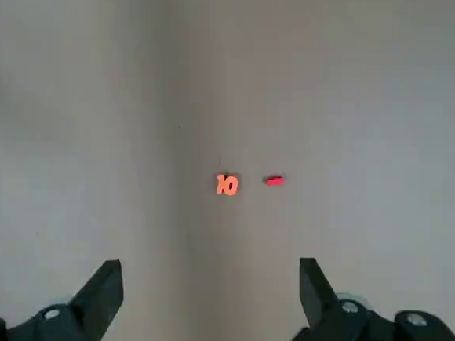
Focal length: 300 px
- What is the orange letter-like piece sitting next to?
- It is next to a small pinkish-red bar-shaped piece, which lies to its right.
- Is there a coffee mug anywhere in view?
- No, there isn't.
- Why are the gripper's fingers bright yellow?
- They're actually black.
- Along the direction of approach, how far does the small bar at 275,182 lie ahead of the tips?
- 16.5 in
